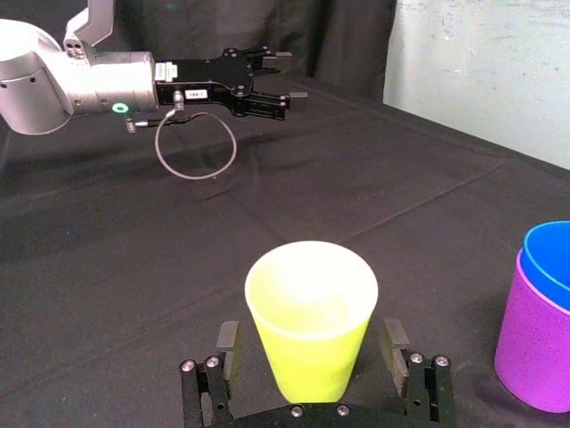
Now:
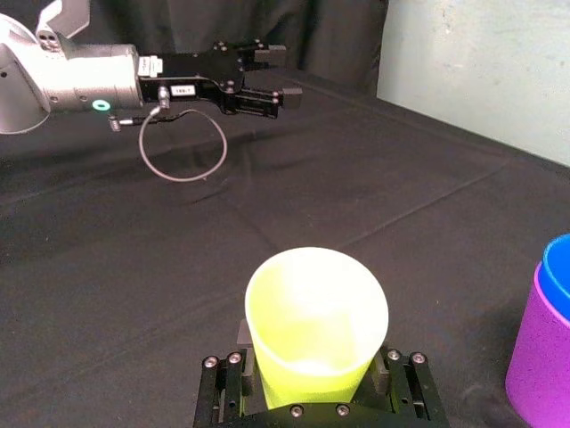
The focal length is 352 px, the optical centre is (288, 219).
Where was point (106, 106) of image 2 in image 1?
[124, 109]
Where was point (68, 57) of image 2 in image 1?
[91, 63]
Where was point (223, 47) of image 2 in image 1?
[233, 54]
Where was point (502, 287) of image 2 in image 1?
[494, 277]
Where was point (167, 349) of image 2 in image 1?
[184, 331]
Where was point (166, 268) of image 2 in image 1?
[181, 260]
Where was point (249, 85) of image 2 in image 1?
[258, 89]
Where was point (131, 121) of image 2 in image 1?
[146, 123]
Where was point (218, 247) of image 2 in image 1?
[229, 240]
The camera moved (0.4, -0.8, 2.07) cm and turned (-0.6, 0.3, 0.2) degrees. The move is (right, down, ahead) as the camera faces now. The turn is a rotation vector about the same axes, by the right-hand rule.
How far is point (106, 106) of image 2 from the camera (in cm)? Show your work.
Match in image 1: (124, 109)
Lens distortion: small
Corrected for the turn = (124, 109) rotated by (0.6, -0.3, -0.2) degrees = (121, 105)
Disparity in x = 121 - 106 = 15 px
Pixels from centre = 121 - 288 = -167 px
Depth = (focal length · move right - pixels from centre · move ahead) / disparity = (352 · 0.4 - (-167) · 2.07) / 15 = (140.8 - (-345.69)) / 15 = 486.49 / 15 = 32.4 cm
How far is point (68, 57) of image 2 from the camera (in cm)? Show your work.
Match in image 1: (91, 63)
Lens distortion: small
Corrected for the turn = (91, 63) rotated by (0.6, -0.3, -0.2) degrees = (87, 59)
Disparity in x = 87 - 68 = 19 px
Pixels from centre = 87 - 288 = -201 px
Depth = (focal length · move right - pixels from centre · move ahead) / disparity = (352 · 0.4 - (-201) · 2.07) / 19 = (140.8 - (-416.07)) / 19 = 556.87 / 19 = 29.3 cm
